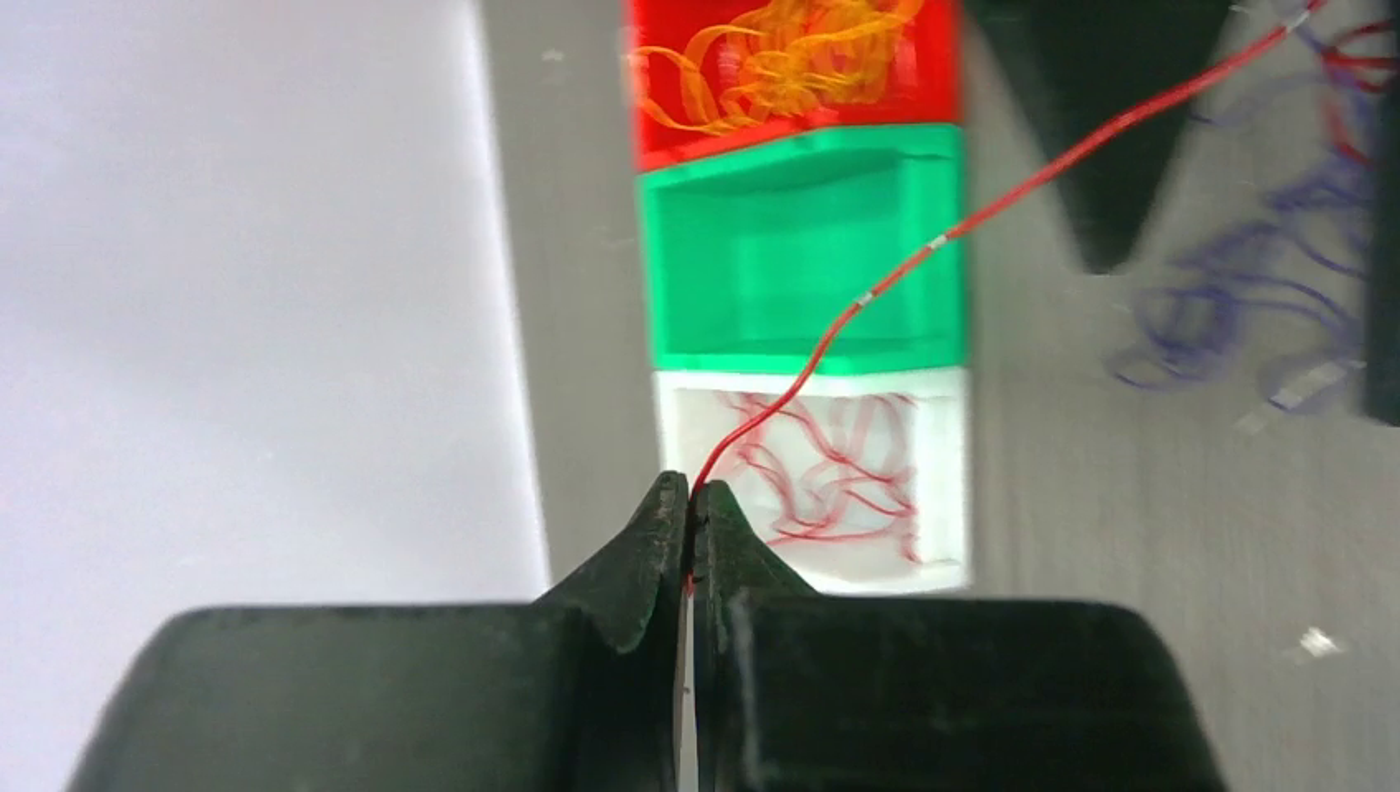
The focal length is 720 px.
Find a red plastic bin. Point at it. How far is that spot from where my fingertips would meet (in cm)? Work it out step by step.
Where the fingertips would meet: pixel (687, 486), depth ≈ 14.9 cm
Red plastic bin: pixel (785, 78), depth ≈ 42.9 cm
Forward = object depth - fingertip depth = 42.9 - 14.9 = 28.0 cm
Right of the fingertips ≈ 5.4 cm
Down from the fingertips ≈ -21.2 cm
Total distance = sqrt(forward^2 + right^2 + down^2) = sqrt(28.0^2 + 5.4^2 + (-21.2)^2) = 35.5 cm
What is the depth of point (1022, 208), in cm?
36.2
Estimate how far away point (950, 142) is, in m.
0.349
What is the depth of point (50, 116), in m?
0.477
